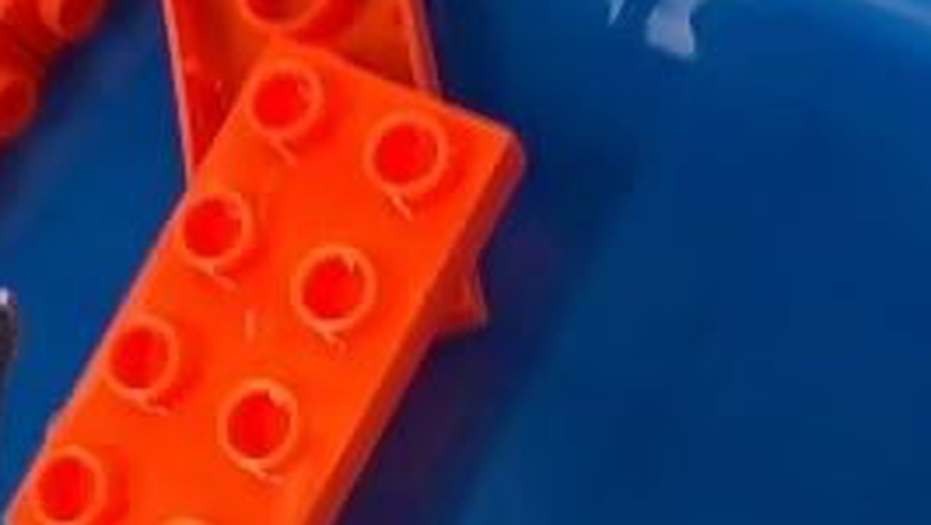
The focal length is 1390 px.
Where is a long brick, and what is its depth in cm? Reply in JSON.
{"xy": [264, 337], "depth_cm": 14.2}
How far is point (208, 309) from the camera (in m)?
0.145
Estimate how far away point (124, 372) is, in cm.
14.4
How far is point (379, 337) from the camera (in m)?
0.137
